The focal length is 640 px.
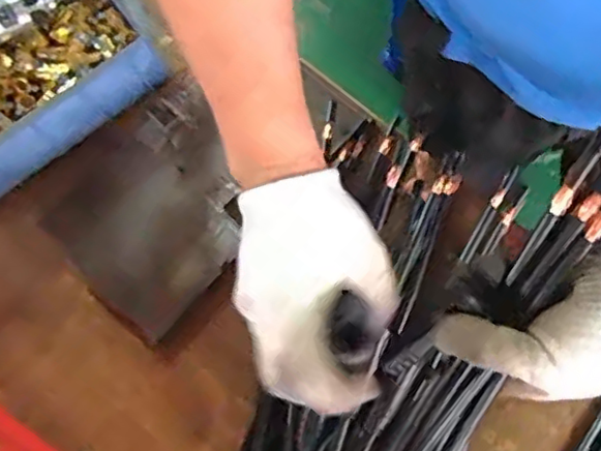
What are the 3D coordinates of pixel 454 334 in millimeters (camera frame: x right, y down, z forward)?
(93, 65, 383)

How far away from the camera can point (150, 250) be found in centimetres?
66.4

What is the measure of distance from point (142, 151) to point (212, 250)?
0.455 ft

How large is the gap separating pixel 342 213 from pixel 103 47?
1.361ft

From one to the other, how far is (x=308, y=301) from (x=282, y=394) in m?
0.061

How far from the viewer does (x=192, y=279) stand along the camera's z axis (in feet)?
2.134

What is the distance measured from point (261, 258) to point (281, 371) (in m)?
0.069

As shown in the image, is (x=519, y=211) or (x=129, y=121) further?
(x=129, y=121)

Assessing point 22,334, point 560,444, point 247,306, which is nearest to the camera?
point 247,306

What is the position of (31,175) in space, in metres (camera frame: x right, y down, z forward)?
(-0.276, -0.055, 0.718)

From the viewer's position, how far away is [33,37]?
2.351 ft

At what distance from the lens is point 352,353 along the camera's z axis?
0.360 metres

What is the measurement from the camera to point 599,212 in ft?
1.206

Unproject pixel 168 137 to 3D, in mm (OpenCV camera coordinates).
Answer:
(-133, -92, 682)

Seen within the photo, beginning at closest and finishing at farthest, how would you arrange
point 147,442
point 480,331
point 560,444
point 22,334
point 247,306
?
point 480,331, point 247,306, point 560,444, point 147,442, point 22,334

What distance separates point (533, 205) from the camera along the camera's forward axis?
572 mm

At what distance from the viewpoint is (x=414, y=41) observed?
1.876 ft

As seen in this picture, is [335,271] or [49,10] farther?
[49,10]

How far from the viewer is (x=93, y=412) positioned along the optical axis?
631 millimetres

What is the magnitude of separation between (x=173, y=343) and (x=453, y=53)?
0.370 meters

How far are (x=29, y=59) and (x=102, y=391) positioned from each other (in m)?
0.358

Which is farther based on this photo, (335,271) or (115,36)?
(115,36)

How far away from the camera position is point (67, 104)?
656 millimetres
